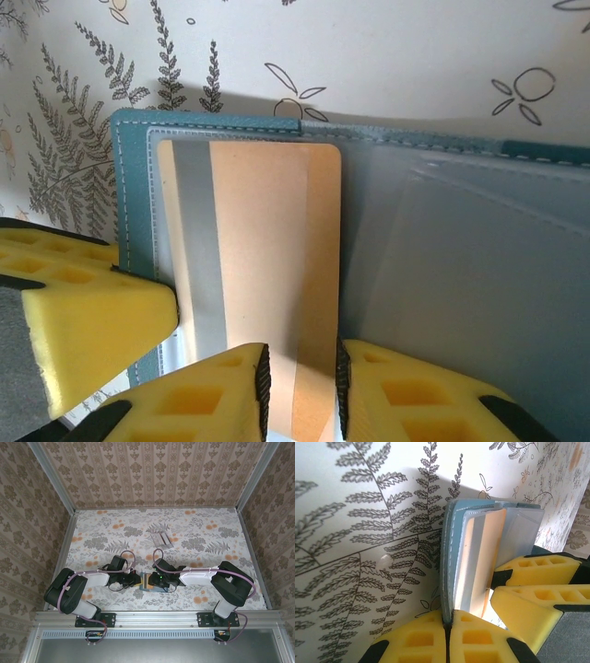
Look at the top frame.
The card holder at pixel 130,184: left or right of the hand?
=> left
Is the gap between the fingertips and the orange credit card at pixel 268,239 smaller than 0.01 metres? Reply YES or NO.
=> NO
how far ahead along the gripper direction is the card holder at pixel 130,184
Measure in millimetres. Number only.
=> 35
